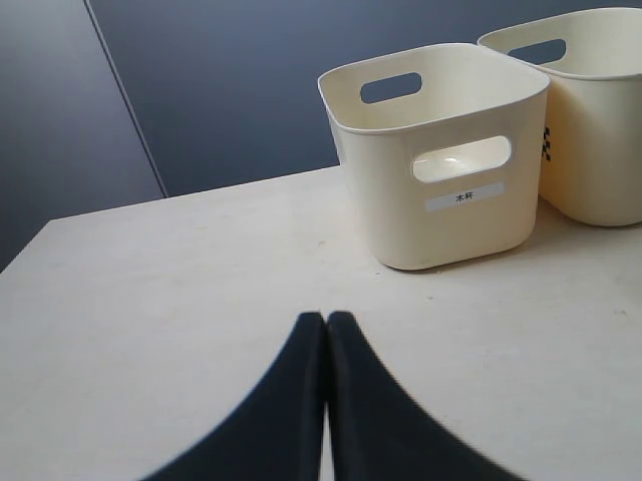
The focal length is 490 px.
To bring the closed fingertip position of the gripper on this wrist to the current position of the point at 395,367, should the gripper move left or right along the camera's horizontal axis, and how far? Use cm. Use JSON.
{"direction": "right", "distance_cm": 5.7}

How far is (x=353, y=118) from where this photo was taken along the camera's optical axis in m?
0.619

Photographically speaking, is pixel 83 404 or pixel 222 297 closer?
pixel 83 404

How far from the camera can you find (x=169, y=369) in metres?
0.423

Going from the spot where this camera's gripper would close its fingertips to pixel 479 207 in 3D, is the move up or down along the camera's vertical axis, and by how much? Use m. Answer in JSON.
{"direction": "up", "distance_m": 0.041}

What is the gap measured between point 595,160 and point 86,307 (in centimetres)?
52.4

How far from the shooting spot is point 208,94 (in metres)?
1.036

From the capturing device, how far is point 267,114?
1056 mm

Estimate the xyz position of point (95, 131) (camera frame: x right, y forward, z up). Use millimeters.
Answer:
(-472, 1052, 183)

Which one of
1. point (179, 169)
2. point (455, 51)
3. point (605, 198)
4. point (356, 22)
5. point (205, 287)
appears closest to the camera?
point (605, 198)

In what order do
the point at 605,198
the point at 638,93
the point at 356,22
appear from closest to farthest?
the point at 638,93
the point at 605,198
the point at 356,22

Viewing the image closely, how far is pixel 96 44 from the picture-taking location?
0.985 m

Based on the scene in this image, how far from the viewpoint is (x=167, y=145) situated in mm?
1084

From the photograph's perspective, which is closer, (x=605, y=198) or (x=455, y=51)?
(x=605, y=198)

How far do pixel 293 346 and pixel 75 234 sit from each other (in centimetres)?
68.7

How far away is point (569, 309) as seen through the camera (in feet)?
1.293

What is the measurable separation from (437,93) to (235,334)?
1.313 ft

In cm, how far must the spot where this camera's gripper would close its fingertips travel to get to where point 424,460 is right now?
5.9

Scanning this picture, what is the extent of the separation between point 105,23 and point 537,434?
100.0 cm

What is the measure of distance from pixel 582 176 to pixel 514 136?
0.105m

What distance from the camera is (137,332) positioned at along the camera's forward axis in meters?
0.476

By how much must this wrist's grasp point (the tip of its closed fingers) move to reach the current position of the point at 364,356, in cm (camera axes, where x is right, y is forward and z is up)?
(0.7, -2.5, 0.5)

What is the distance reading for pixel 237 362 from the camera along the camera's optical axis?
41.3 centimetres

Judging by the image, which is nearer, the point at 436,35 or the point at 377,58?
the point at 377,58

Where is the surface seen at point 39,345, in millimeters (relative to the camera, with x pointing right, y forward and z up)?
(-272, 486, -124)

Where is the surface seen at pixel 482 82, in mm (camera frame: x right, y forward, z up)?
(184, 562, 154)

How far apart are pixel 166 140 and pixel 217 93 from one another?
15.7 centimetres
